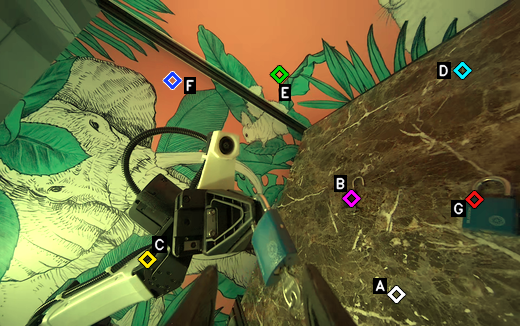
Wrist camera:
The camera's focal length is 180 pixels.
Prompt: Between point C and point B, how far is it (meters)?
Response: About 0.402 m.

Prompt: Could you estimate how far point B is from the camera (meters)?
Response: About 0.387 m.

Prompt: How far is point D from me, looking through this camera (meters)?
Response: About 0.301 m.

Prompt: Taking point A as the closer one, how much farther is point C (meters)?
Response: About 0.060 m.

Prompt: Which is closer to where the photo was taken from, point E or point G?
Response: Point G.

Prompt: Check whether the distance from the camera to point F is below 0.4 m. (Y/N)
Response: N.

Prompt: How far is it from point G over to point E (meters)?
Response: About 0.605 m.

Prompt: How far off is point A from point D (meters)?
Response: About 0.348 m.

